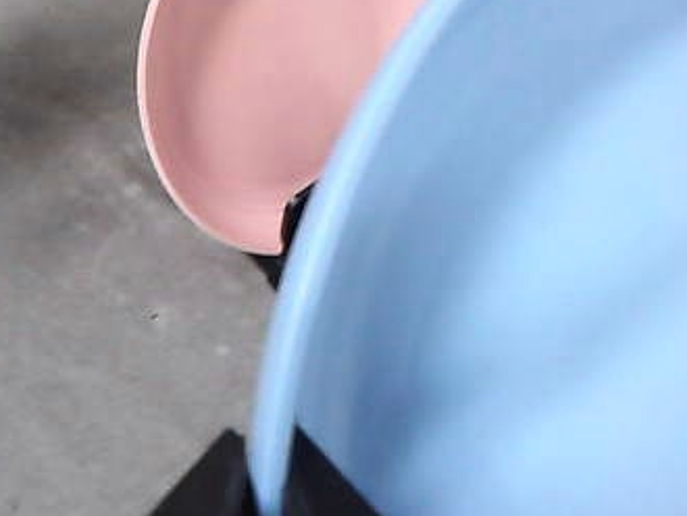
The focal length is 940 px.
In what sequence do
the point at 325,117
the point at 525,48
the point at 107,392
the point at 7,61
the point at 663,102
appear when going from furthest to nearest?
the point at 7,61, the point at 325,117, the point at 107,392, the point at 663,102, the point at 525,48

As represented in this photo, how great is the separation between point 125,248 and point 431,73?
421mm

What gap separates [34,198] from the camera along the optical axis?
20.78 inches

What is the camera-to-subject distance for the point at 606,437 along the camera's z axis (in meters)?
0.162

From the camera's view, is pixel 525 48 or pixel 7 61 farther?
pixel 7 61

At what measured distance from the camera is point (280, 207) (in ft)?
1.700

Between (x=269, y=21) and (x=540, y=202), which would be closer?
(x=540, y=202)

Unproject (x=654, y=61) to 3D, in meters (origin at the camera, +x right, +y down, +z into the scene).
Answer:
(0.050, -0.032, 0.156)

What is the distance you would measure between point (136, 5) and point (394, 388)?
0.522 meters

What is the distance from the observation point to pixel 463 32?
5.04 inches

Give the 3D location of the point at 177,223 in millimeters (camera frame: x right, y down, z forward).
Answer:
(-96, -20, 538)

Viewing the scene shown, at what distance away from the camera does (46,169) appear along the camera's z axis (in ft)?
1.764

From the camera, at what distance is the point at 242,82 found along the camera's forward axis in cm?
49.5

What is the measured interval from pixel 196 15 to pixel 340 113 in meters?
0.108

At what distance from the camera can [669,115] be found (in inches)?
6.31

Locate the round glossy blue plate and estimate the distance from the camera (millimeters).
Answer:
[617,304], 161 millimeters

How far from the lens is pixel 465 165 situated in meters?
0.138

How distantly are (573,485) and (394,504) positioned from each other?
0.036 meters
